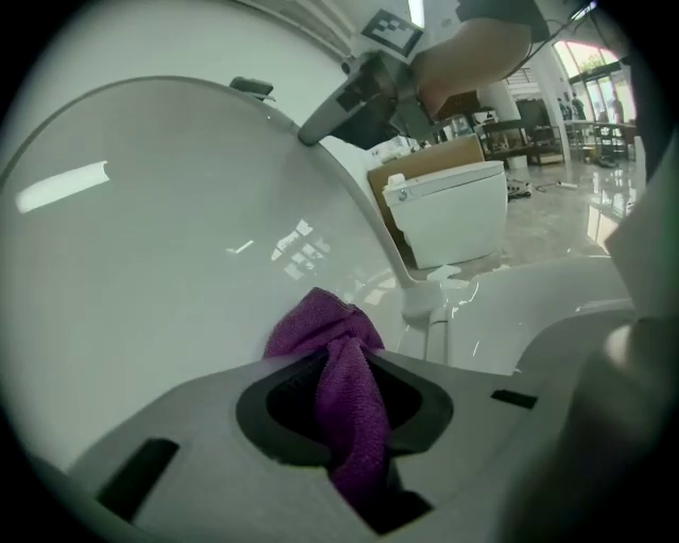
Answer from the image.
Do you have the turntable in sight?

No

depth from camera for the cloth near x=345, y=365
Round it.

3 inches

